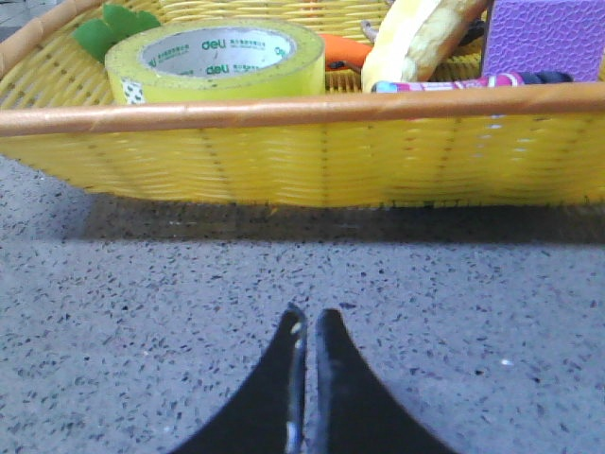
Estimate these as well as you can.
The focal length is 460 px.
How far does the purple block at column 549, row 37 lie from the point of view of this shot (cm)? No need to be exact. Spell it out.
Twenty-six centimetres
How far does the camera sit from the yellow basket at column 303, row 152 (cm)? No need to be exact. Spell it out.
Seventeen centimetres
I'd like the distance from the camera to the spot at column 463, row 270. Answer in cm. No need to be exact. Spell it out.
Nineteen centimetres
